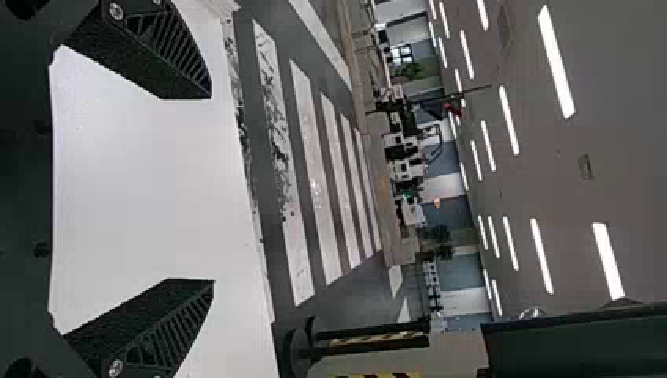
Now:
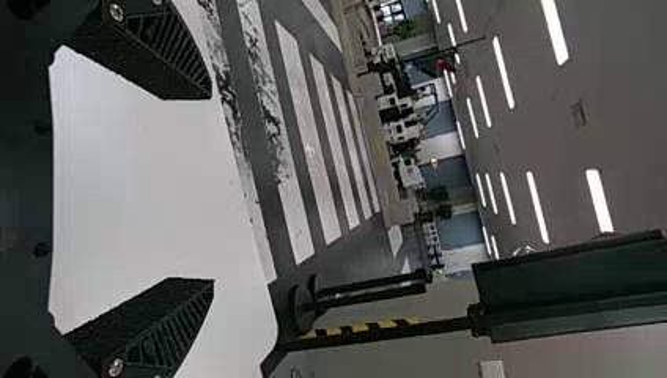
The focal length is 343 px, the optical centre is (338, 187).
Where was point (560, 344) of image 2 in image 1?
out of view
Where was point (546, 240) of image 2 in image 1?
[550, 290]
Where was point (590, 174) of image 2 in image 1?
[597, 227]
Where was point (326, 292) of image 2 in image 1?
[323, 336]
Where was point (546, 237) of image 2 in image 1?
[550, 287]
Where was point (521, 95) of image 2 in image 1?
[526, 142]
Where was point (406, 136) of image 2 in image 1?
[410, 174]
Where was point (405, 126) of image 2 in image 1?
[409, 165]
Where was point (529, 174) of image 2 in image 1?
[533, 221]
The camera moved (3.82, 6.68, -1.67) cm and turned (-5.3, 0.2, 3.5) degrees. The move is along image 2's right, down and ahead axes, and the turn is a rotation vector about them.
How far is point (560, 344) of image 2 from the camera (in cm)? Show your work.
Same point in image 1: out of view, so can't triangulate
Depth by eye ≈ 197.1 cm
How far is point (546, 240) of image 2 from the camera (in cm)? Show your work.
Same point in image 1: (550, 290)
Lens distortion: small
Without the rotation = (550, 290) rotated by (5.3, -0.2, -3.5) degrees = (549, 243)
Shift in x = 549 − 546 = 3 px, too small to triangulate
Depth by eye ≈ 569.6 cm
